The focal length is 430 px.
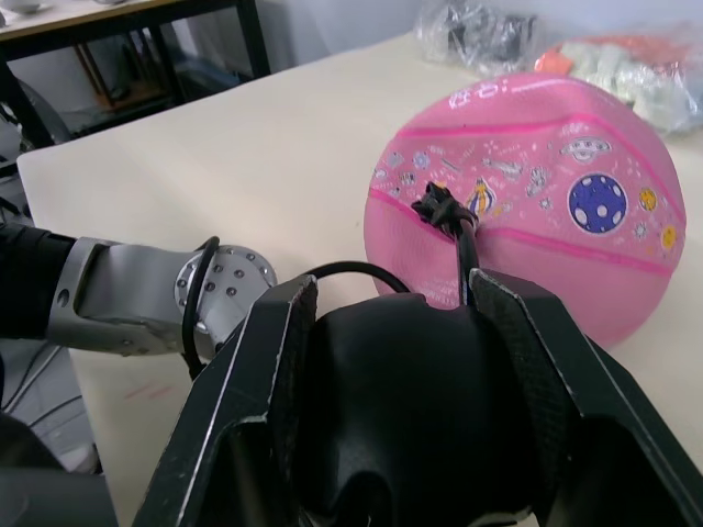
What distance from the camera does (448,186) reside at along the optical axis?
25.3 cm

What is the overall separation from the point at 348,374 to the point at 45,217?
559 mm

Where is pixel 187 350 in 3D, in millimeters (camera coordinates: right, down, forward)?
(-89, 48, 228)

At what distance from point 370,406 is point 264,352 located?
20mm

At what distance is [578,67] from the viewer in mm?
545

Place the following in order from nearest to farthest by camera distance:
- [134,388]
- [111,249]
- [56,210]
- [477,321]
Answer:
[477,321] < [111,249] < [134,388] < [56,210]

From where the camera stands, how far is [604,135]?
0.19 meters

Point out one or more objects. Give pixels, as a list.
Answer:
- needle (436, 205)

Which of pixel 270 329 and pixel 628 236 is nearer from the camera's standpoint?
pixel 270 329

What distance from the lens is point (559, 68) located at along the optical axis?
22.44 inches

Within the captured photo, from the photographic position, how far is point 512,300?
0.08 m

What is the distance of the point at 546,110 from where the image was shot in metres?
0.21

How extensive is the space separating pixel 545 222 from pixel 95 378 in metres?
0.32

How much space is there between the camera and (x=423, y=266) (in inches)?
9.39

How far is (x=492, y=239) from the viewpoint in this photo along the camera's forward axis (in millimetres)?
201

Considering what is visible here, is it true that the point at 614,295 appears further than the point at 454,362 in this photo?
Yes

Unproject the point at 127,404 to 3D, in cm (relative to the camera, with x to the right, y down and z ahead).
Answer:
(-15.8, 10.1, 29.6)

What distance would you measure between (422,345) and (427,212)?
133 mm
